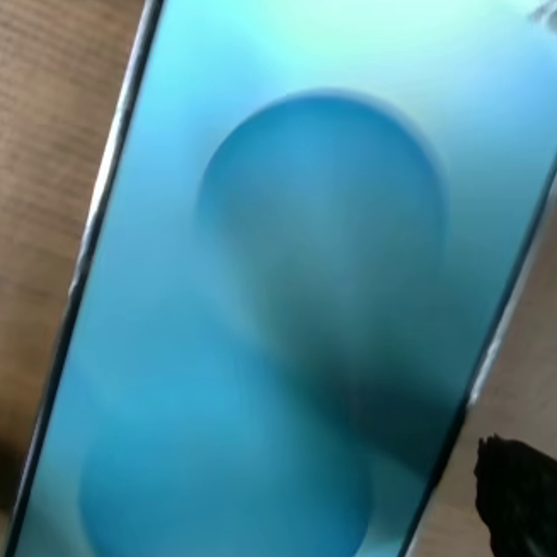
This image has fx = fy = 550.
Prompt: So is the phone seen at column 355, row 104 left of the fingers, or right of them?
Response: right

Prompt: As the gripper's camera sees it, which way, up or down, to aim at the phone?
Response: up

